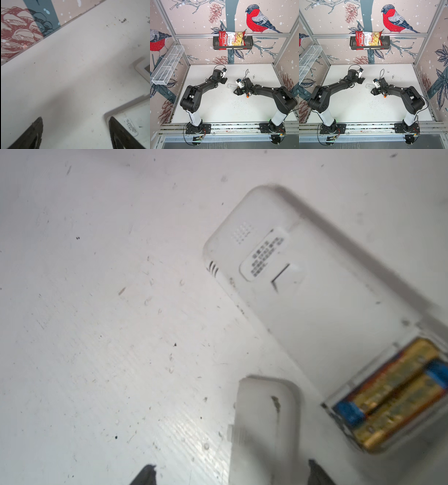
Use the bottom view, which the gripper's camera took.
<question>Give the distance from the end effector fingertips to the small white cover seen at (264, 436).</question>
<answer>3.1 centimeters in a straight line.</answer>
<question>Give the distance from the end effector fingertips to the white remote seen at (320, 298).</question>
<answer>7.9 centimeters in a straight line.</answer>
